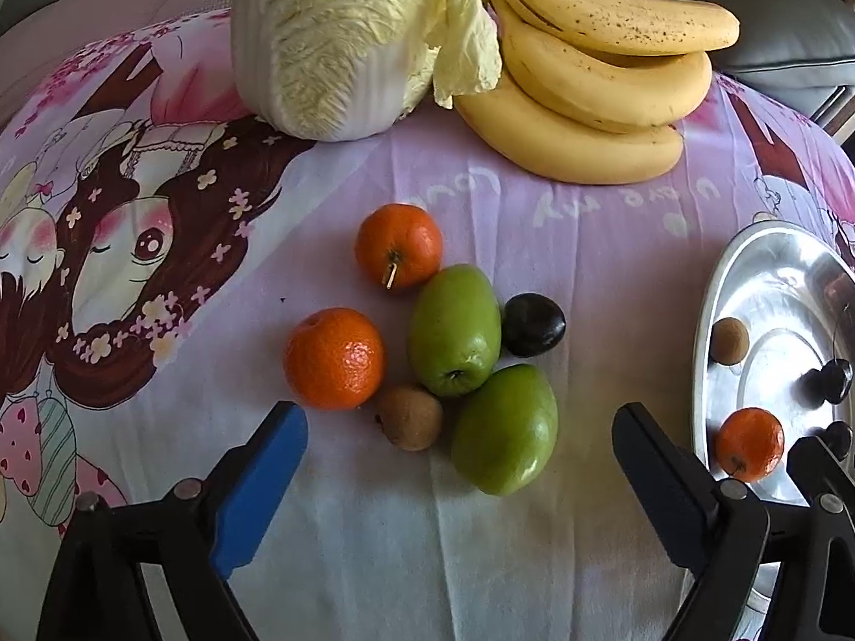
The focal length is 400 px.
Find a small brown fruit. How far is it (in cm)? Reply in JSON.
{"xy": [410, 414], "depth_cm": 14.0}
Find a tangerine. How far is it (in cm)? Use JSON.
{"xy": [334, 358], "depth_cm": 13.3}
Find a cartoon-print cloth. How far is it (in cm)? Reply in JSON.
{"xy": [139, 244], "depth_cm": 16.8}
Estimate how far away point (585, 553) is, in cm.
13.9
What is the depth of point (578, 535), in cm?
14.2
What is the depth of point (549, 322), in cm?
16.2
